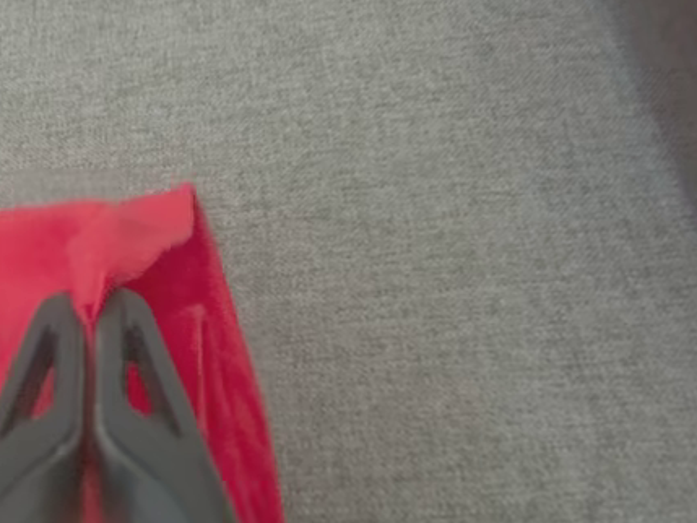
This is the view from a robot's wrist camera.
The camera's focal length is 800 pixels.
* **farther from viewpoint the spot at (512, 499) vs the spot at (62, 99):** the spot at (62, 99)
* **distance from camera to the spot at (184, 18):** 192 mm
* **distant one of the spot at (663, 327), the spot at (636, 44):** the spot at (636, 44)
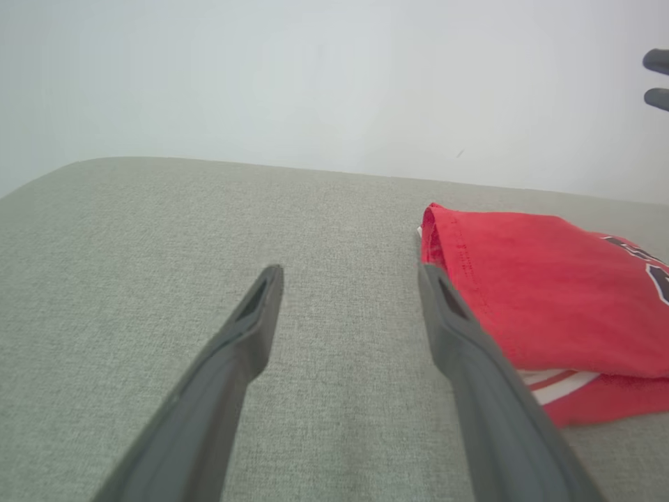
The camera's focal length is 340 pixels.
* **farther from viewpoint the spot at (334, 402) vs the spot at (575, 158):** the spot at (575, 158)
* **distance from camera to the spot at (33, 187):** 407 mm
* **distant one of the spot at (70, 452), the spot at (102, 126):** the spot at (102, 126)
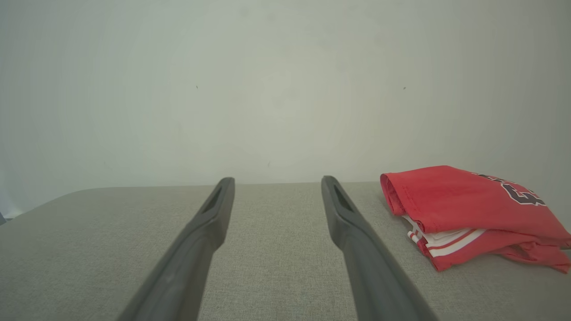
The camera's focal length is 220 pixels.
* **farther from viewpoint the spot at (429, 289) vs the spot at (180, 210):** the spot at (180, 210)
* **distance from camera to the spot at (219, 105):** 642 mm
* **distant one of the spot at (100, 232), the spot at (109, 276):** the spot at (100, 232)
